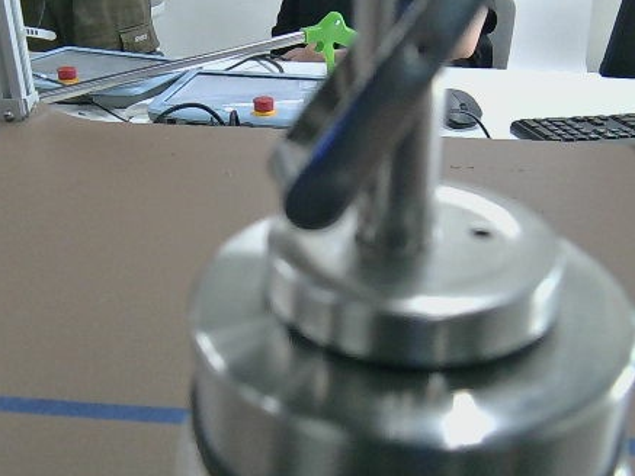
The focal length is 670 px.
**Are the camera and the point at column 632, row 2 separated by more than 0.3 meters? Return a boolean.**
True

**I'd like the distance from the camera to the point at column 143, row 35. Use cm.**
Approximately 171 centimeters.

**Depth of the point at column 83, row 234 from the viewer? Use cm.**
46 centimeters.

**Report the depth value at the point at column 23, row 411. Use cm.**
Depth: 31 centimeters.

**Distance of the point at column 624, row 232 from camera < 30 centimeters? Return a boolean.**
False

